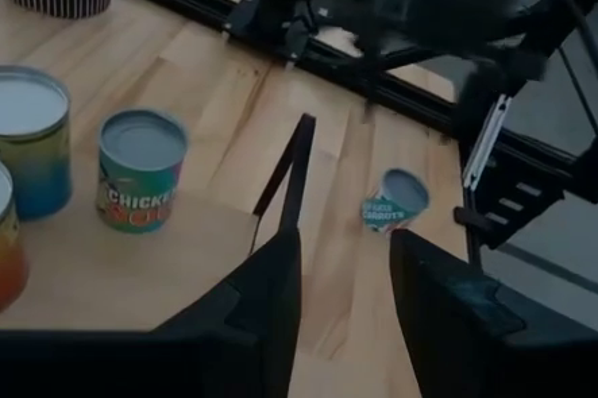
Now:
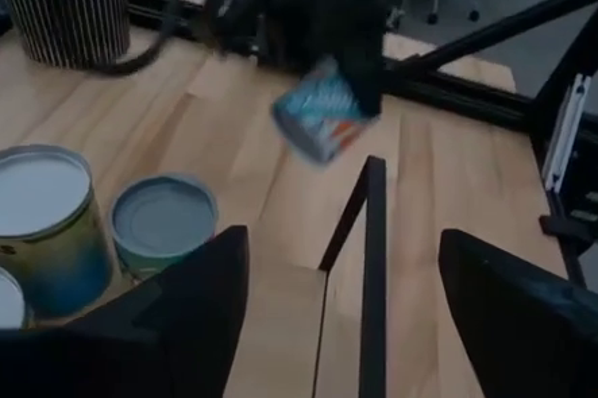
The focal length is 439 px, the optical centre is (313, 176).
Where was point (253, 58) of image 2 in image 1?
[224, 34]
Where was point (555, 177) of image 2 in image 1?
[473, 177]
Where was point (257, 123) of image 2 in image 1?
[222, 92]
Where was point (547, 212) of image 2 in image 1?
[461, 204]
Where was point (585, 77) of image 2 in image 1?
[507, 97]
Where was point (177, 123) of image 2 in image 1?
[148, 81]
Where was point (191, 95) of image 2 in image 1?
[163, 59]
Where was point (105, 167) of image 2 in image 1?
[77, 109]
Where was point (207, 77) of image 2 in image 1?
[180, 45]
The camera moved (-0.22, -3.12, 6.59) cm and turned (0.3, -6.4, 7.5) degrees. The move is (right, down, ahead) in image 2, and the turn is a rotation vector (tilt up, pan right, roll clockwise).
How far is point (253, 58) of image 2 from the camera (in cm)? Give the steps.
Match in image 1: (224, 34)
Lens distortion: small
Corrected for the turn = (224, 34) rotated by (-0.3, 6.4, -7.5) degrees = (257, 49)
Shift in y = 49 - 58 = -9 px, too small to triangulate
Depth ≈ 63.1 cm
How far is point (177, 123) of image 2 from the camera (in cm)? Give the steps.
Match in image 1: (148, 81)
Lens distortion: small
Corrected for the turn = (148, 81) rotated by (-0.3, 6.4, -7.5) degrees = (192, 105)
Shift in y = 105 - 123 = -18 px
Pixels from centre = 105 - 176 = -71 px
Depth = (focal length * move down - pixels from centre * move ahead) / shift = (439 * (-3.12) - (-71) * 6.59) / (-18) = (-1369.68 - (-467.89)) / (-18) = -901.79 / (-18) = 50.1 cm
